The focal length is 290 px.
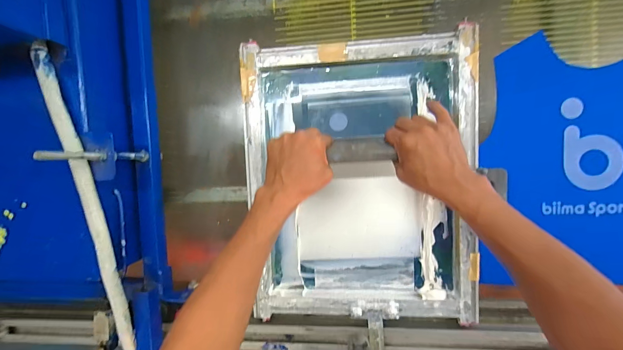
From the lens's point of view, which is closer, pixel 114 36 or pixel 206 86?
pixel 114 36

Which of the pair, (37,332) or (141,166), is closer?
(141,166)

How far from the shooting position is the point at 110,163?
417 millimetres

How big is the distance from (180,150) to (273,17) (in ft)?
1.012

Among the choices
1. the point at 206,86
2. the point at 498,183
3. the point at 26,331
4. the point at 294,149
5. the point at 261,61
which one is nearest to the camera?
the point at 294,149

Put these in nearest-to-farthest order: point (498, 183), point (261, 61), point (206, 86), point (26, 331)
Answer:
1. point (498, 183)
2. point (261, 61)
3. point (206, 86)
4. point (26, 331)

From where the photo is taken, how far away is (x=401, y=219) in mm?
532

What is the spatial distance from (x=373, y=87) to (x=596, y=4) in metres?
0.361

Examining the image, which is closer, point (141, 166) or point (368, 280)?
point (141, 166)

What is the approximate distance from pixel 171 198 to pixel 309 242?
28.9 centimetres

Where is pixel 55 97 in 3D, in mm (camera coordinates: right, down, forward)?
(-352, -107, 403)

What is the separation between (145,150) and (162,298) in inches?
10.30

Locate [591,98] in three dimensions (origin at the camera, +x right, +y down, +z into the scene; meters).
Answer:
(0.491, -0.134, 0.515)

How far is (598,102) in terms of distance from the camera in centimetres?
51.4

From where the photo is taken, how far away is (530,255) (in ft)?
0.994

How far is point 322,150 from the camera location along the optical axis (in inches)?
15.80

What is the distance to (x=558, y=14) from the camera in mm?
498

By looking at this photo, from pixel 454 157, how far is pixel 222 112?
414 mm

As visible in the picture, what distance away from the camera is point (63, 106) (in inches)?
16.20

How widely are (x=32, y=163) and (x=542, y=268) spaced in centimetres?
78.3

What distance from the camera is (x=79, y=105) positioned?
421 mm

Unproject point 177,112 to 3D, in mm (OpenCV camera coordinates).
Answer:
(-263, -123, 576)

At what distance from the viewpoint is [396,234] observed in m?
0.537
